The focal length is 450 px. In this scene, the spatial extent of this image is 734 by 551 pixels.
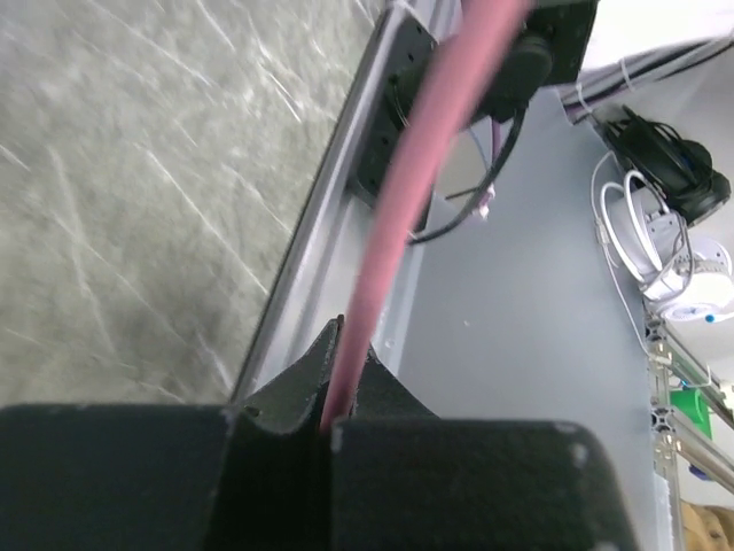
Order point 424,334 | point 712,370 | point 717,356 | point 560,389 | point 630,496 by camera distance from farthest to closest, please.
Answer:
point 717,356 → point 712,370 → point 630,496 → point 560,389 → point 424,334

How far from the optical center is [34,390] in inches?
6.65

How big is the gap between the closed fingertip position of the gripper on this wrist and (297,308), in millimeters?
109

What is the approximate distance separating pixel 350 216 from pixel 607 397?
14.34 inches

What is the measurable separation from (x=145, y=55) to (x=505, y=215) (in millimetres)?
320

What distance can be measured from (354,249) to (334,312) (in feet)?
0.16

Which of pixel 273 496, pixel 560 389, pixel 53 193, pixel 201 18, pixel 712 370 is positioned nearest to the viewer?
pixel 273 496

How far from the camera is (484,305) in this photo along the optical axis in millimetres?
368

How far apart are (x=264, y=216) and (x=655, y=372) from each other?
57.0 centimetres

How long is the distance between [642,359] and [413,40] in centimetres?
47.5

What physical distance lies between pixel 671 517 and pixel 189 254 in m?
0.60

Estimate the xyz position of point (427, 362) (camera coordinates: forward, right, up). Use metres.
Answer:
(0.309, 0.042, -0.058)

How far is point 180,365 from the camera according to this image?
0.675 ft

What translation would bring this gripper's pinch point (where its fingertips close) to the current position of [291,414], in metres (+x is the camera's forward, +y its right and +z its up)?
(-0.075, -0.006, -0.005)

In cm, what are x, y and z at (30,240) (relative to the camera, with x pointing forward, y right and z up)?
(18.0, -13.6, 1.5)

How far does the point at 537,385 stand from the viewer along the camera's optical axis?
0.39m

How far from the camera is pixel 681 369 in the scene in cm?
62.2

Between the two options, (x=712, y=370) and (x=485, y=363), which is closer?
(x=485, y=363)

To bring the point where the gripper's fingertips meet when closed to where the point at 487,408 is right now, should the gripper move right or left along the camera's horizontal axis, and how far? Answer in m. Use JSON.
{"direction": "right", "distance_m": 0.099}

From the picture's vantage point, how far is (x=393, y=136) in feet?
1.09

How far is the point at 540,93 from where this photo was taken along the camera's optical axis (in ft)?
1.82

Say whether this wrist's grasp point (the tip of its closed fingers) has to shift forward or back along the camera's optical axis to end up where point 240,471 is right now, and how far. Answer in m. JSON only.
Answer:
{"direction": "back", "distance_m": 0.109}

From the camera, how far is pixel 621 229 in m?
0.57

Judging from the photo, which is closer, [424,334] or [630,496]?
[424,334]

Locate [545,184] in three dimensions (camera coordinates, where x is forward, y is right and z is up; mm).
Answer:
(501, 201, 105)

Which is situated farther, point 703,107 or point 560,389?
point 703,107

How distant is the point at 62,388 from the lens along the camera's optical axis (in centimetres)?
17.5
